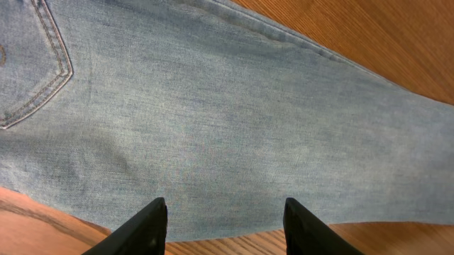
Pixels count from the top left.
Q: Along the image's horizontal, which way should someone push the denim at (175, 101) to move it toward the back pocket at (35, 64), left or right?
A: Left.
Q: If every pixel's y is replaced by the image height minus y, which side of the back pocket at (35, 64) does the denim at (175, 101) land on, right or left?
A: Right.
